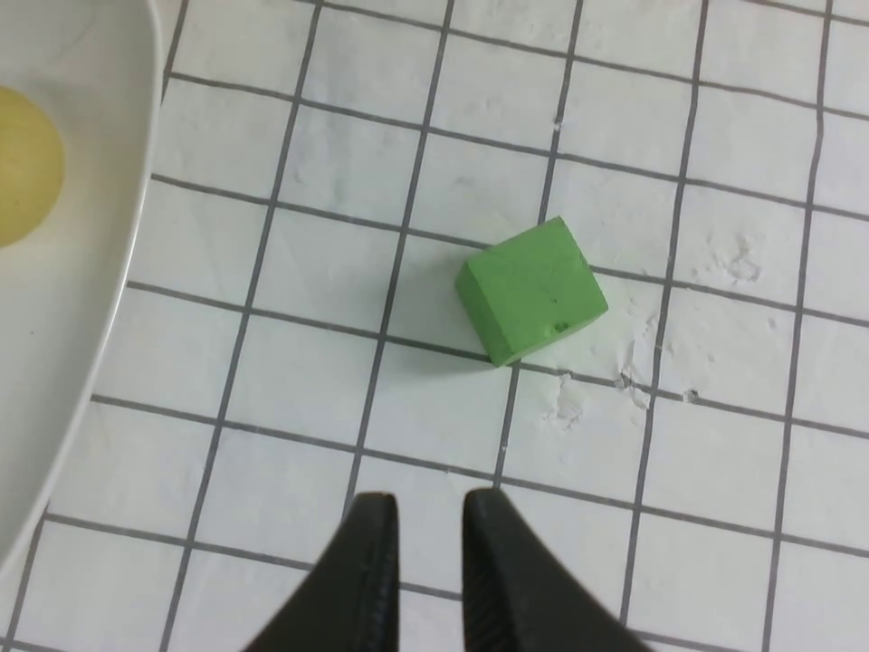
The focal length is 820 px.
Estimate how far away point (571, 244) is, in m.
0.26
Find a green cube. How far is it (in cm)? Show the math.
Location: (526, 283)
Edges: (471, 319), (587, 263)
Size in the image = √((587 - 471)² + (319 - 263)²) = 129 px
True size ≈ 4.2 cm
Depth = focal length × true size / size in the image = 820 × 4.2 / 129 = 26.7 cm
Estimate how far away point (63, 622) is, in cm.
26.3
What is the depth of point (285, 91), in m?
0.30
